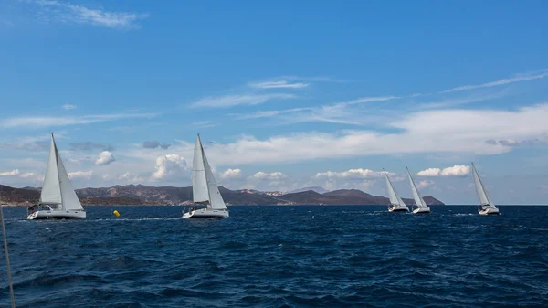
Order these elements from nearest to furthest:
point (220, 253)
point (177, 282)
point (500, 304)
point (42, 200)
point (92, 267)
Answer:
point (500, 304)
point (177, 282)
point (92, 267)
point (220, 253)
point (42, 200)

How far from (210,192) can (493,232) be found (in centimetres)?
4535

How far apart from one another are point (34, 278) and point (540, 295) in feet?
79.4

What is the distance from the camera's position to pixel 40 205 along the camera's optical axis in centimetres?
7581

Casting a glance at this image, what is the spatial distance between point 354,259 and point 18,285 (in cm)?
2007

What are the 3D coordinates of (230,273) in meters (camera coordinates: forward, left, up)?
(24.89, 2.44, -6.73)

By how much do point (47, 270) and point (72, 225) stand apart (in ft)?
145

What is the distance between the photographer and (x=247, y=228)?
203 feet

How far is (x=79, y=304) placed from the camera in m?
17.8

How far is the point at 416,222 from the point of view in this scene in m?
77.4

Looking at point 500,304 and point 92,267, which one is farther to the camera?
point 92,267

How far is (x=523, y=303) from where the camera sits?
18266 mm

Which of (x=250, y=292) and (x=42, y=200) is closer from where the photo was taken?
(x=250, y=292)

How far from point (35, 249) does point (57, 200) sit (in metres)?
40.3

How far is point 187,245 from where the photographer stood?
39406mm

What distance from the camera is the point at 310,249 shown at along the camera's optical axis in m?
36.3

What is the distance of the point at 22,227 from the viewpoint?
210 ft

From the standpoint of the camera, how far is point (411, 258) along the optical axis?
30.9m

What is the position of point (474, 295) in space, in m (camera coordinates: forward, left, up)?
(19.70, -8.92, -6.30)

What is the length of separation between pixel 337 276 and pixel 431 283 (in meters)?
4.88

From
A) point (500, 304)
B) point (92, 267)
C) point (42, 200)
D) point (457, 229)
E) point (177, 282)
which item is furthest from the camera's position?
point (42, 200)

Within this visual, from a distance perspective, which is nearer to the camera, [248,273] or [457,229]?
[248,273]

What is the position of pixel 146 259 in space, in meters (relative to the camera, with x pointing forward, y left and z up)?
(29.92, 8.61, -7.10)
